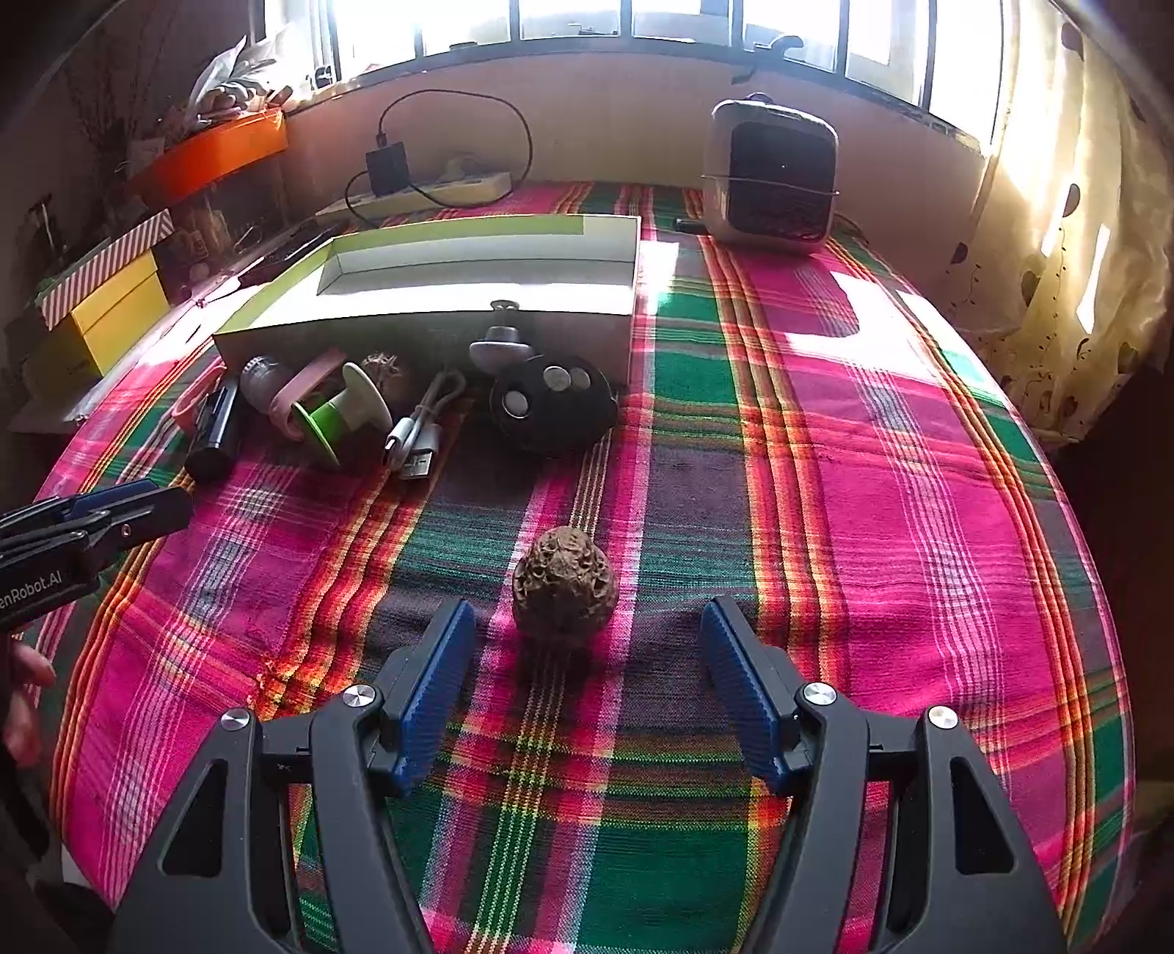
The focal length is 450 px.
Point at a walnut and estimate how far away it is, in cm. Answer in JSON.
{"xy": [564, 581], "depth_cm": 10.2}
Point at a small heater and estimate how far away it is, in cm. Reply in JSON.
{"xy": [768, 177], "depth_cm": 26.9}
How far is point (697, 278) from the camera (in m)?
0.276
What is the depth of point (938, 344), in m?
0.244
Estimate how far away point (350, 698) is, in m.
0.070
